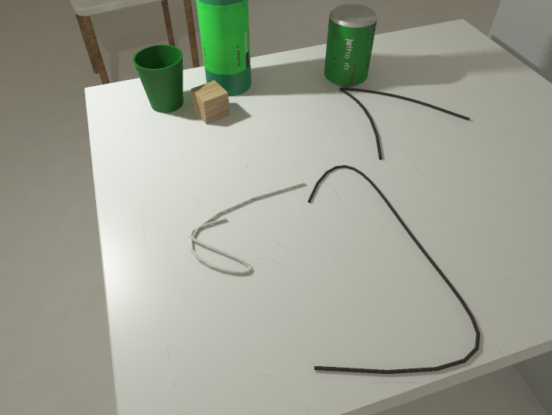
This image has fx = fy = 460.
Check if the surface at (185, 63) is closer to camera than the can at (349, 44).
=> No.
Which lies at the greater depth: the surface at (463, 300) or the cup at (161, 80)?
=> cup at (161, 80)
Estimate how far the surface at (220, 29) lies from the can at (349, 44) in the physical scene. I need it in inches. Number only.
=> 7.9
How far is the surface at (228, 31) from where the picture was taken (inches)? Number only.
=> 26.5
